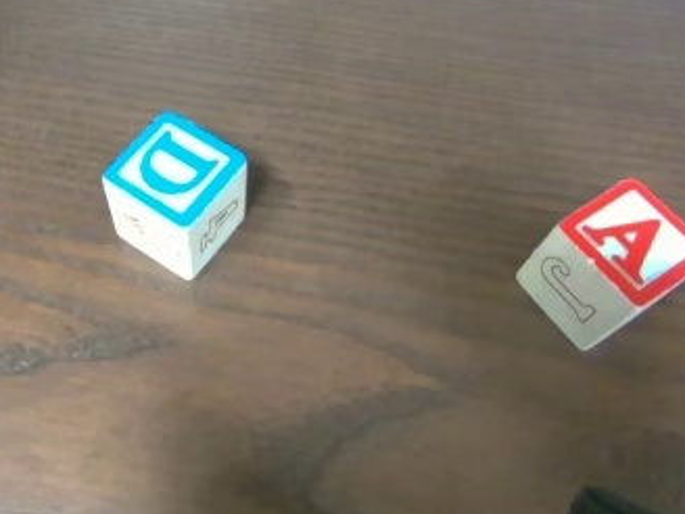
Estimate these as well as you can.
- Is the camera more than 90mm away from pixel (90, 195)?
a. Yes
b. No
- a
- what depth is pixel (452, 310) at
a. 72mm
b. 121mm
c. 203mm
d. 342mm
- c
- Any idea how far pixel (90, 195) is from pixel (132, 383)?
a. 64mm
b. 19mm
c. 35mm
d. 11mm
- a
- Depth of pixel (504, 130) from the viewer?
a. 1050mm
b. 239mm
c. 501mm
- b
